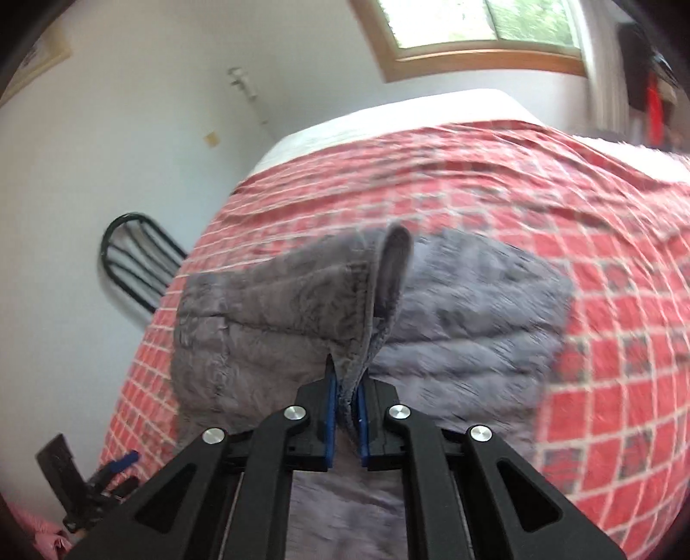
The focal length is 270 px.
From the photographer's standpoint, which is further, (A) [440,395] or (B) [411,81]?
(B) [411,81]

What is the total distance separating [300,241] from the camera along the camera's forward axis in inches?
17.15

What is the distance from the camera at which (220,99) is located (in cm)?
119.3

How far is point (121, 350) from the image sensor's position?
0.80m

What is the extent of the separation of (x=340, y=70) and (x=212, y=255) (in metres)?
1.44

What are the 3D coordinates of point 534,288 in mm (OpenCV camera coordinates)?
(197, -5, 223)

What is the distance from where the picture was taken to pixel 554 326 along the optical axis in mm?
193

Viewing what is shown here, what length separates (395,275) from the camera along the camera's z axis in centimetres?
13.5

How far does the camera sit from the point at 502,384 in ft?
0.62

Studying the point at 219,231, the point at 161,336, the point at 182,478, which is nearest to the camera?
the point at 182,478

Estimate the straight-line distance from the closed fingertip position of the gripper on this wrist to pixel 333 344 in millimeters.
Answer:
14

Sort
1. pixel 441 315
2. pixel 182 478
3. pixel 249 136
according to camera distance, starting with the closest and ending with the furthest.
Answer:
pixel 182 478 → pixel 441 315 → pixel 249 136

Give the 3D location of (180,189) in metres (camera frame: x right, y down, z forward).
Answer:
(-0.834, -0.526, 1.086)

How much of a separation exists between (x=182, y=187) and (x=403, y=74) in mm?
1416

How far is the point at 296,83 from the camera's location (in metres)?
1.26

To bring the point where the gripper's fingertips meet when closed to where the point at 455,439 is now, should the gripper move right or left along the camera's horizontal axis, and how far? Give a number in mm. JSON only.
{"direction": "right", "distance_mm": 34}

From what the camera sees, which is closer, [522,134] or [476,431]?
[476,431]

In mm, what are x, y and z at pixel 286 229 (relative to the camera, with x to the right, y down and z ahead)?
(-109, -118, 476)

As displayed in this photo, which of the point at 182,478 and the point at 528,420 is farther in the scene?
the point at 528,420

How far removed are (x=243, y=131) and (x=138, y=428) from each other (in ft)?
5.60

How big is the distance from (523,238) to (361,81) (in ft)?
5.14

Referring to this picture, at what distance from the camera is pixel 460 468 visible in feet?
0.20

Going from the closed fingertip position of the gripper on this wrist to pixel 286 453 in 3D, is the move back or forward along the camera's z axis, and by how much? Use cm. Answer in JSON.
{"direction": "back", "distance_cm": 6.7}

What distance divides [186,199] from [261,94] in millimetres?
871

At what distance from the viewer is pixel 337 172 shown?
54.2cm

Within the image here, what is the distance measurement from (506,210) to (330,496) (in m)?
0.39

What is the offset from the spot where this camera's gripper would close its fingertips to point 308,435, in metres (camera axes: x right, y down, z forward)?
(-0.012, 0.007, -0.058)
